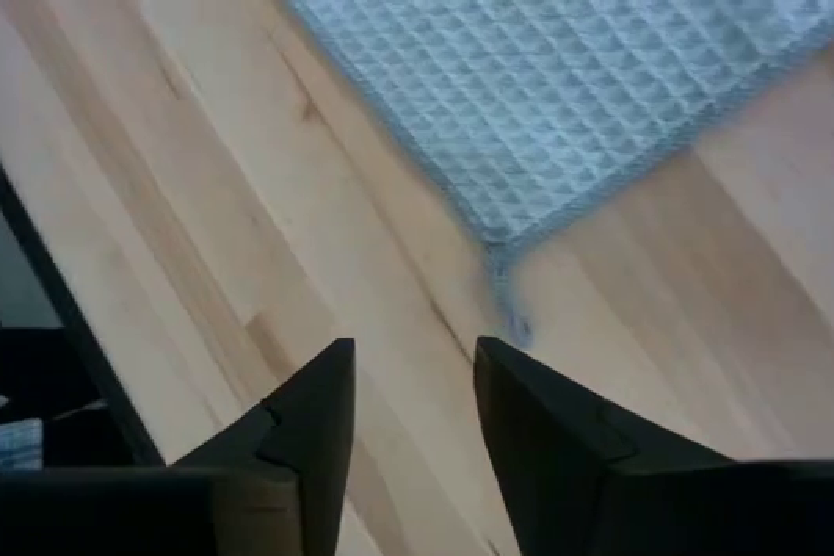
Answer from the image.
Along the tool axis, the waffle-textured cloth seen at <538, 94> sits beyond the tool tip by 0.071 meters.
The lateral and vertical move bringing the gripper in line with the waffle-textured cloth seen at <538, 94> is 0.039 meters to the right and 0.054 meters up.
